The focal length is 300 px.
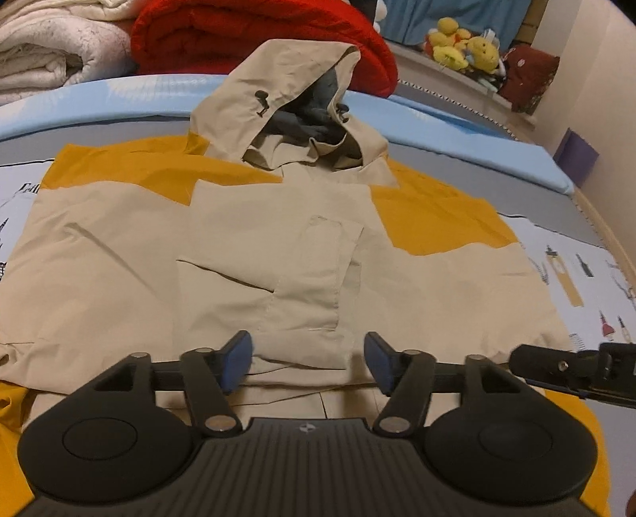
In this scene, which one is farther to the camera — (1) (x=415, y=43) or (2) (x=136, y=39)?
(1) (x=415, y=43)

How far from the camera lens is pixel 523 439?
44 millimetres

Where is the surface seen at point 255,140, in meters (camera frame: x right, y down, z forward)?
(-0.064, -0.146, 0.320)

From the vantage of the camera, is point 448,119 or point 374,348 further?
point 448,119

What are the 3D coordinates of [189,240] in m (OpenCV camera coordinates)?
(-0.084, -0.017, 0.195)

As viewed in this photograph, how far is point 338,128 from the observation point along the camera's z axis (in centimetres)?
34.6

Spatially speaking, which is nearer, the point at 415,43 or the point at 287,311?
the point at 287,311

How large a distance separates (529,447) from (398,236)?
0.766 feet

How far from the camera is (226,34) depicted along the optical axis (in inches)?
16.05

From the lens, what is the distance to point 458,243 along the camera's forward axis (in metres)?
0.283

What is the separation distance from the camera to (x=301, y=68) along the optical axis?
417mm

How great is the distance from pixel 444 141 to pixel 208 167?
51.5 cm

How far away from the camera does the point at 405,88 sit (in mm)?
896

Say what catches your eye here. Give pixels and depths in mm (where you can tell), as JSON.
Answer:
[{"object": "jacket", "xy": [254, 254], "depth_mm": 189}, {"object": "red blanket", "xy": [254, 35], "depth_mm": 418}, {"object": "bed", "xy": [572, 278]}]

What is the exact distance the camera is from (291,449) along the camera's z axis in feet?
0.172

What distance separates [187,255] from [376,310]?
140mm

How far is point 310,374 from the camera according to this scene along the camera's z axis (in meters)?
0.175

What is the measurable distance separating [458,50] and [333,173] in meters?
1.166
